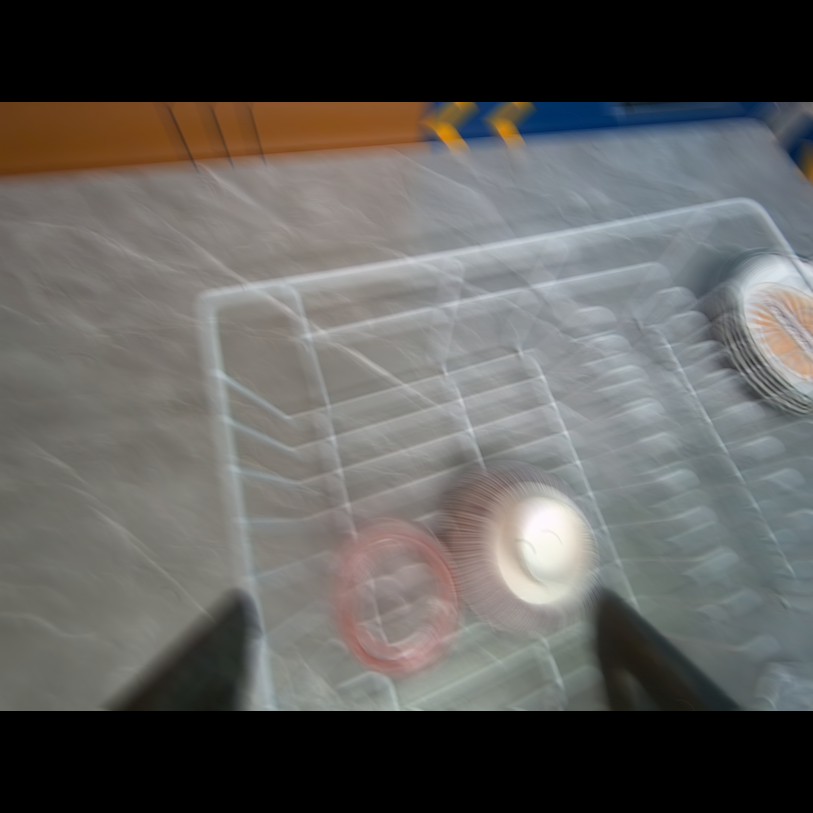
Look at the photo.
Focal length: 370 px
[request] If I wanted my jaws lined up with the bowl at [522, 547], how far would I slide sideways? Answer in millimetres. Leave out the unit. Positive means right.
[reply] 62
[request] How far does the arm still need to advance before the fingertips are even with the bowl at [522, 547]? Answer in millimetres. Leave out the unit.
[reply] 106
